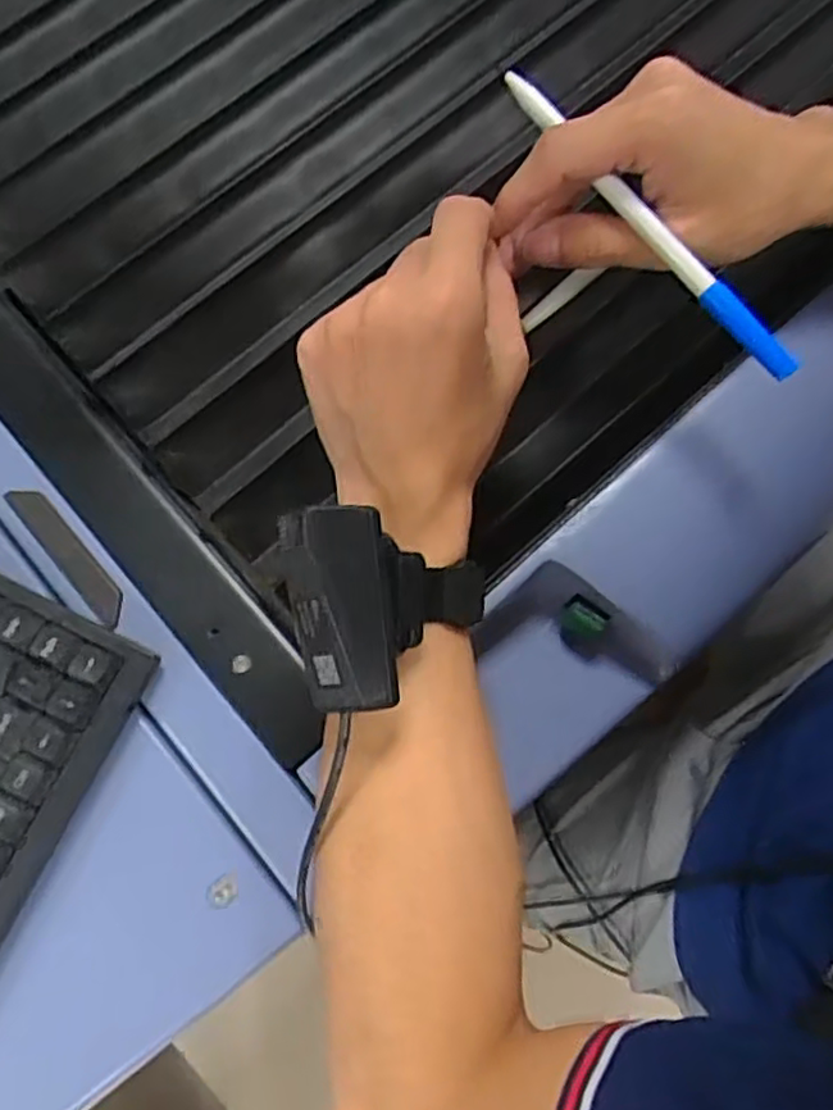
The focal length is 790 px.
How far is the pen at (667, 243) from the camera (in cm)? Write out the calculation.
Edge pixels: (503, 77), (789, 375)
True size across the line of sight ≈ 16.8 cm
Size in the image = sqrt((789 - 503)^2 + (375 - 77)^2) = 413 px
Depth = focal length * true size / size in the image = 790 * 16.8 / 413 = 32.1 cm
